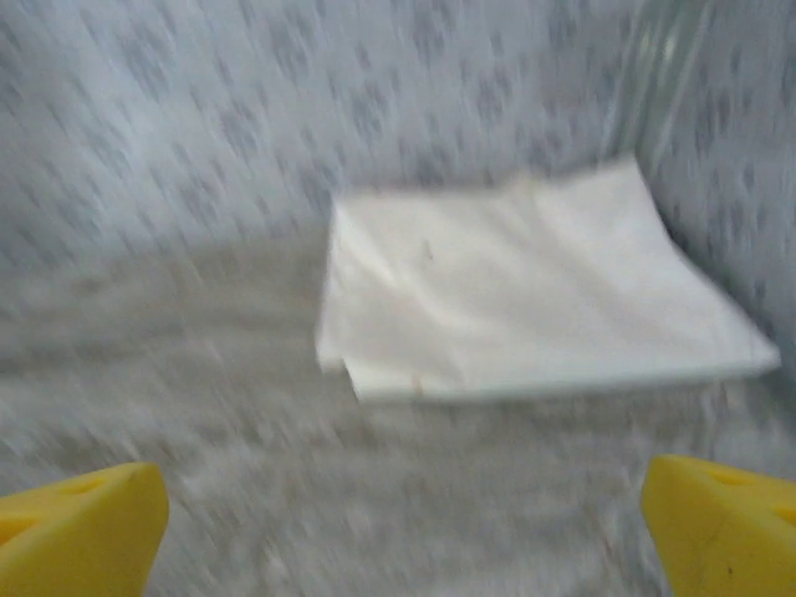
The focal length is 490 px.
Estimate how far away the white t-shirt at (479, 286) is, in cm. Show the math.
Actual size ≈ 28.5 cm
Endpoints: (321, 303), (693, 265)
Size in pixels = sqrt((693 - 321)^2 + (303 - 265)^2) = 374 px
Depth = focal length * actual size / size in pixels = 490 * 28.5 / 374 = 37.3 cm
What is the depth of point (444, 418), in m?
0.320
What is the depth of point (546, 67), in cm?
43.3
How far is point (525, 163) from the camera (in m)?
0.497
